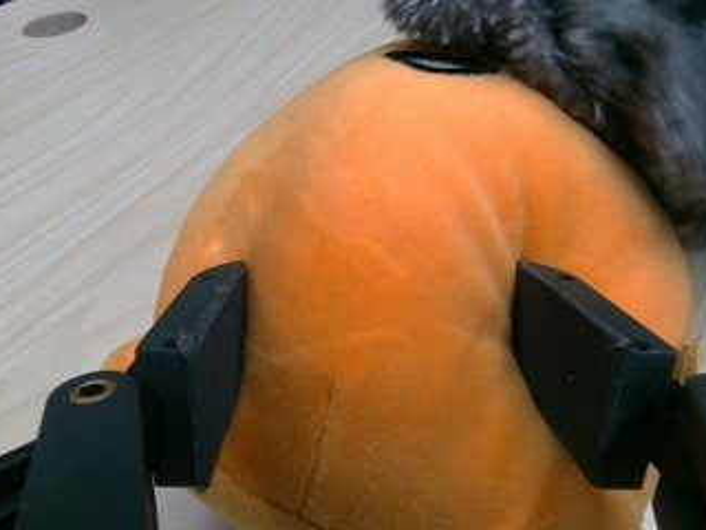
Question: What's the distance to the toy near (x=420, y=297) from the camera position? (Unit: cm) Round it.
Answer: Roughly 8 centimetres.

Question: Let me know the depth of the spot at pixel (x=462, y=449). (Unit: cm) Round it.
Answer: Its depth is about 8 centimetres.

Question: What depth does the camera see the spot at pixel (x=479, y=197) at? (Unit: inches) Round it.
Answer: About 4 inches from the camera.

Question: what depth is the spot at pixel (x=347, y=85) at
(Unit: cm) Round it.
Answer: 10 centimetres.

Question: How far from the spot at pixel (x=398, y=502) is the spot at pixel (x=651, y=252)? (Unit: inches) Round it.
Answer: roughly 3 inches

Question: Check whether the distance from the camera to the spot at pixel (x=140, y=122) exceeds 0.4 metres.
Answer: no

